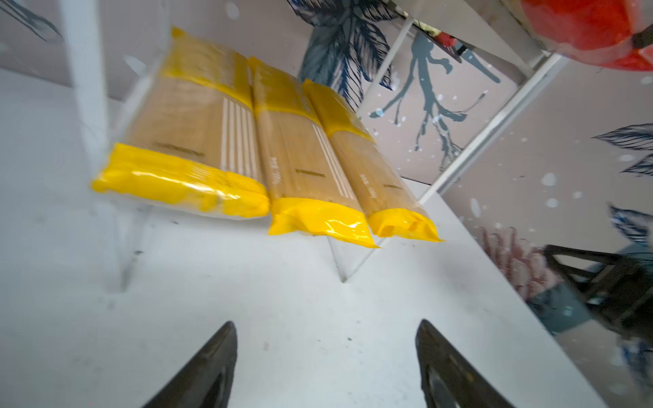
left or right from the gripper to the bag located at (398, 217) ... right
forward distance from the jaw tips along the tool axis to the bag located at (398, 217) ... 10.8 cm
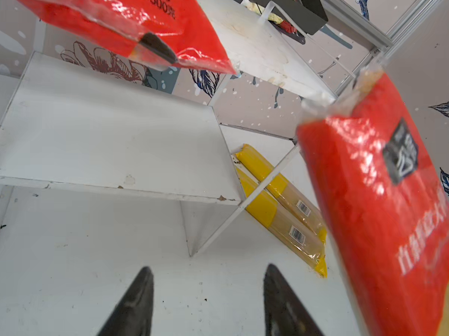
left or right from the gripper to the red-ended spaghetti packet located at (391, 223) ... right
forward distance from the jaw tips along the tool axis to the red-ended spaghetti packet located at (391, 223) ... 1.9 cm
